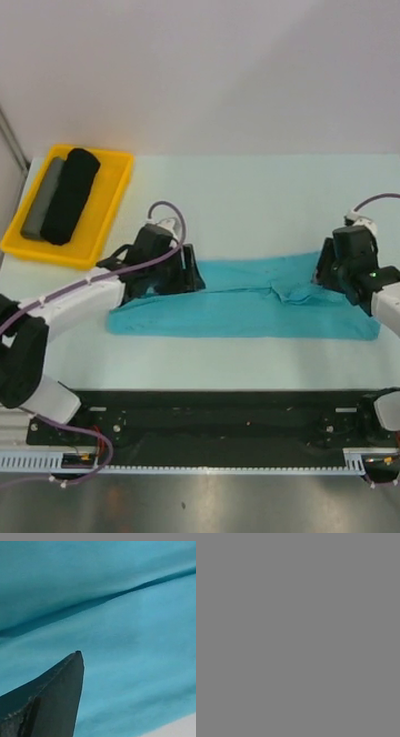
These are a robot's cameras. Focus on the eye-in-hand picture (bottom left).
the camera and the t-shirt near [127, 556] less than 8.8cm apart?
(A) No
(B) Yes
A
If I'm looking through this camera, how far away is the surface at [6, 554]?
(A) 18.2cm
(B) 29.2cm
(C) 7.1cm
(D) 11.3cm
A
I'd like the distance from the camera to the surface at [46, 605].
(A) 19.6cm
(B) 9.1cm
A
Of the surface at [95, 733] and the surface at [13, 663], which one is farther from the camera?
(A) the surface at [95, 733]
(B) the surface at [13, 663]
A
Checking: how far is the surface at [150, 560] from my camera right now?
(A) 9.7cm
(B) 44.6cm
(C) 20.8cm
C
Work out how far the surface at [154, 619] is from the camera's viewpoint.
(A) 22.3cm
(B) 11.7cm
A
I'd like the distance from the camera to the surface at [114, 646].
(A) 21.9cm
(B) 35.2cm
A
